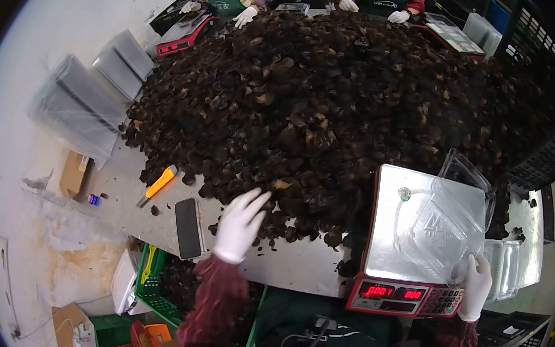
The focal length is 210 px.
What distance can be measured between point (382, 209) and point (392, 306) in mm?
216

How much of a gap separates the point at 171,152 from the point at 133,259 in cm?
110.4

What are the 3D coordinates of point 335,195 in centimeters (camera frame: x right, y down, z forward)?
(12.8, 4.6, 43.8)

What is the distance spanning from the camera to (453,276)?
9.99 inches

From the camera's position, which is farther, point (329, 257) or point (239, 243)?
point (329, 257)

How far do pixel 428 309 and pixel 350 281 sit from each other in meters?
0.211

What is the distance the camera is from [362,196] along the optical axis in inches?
16.71

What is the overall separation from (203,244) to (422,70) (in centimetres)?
73.0

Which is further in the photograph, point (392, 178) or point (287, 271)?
point (287, 271)

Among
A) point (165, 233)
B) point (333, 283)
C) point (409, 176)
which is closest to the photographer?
point (409, 176)

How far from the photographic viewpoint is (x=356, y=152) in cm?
48.1

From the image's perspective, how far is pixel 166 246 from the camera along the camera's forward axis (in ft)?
1.686

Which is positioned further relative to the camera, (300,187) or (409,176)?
(300,187)

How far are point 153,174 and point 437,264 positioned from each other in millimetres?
807

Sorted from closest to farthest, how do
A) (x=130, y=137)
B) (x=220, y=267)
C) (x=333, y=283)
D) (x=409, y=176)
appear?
(x=220, y=267), (x=409, y=176), (x=333, y=283), (x=130, y=137)

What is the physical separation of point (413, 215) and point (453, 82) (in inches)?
15.35

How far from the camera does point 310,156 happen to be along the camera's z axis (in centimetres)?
46.6

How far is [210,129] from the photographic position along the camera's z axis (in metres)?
0.536

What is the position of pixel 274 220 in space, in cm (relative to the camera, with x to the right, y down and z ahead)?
(-0.6, 10.7, 46.1)

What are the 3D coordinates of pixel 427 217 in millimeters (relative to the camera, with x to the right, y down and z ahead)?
(295, 80, 319)

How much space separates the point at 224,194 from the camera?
0.512 meters

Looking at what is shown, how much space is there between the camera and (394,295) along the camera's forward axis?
0.312 m

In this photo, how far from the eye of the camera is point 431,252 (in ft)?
0.949
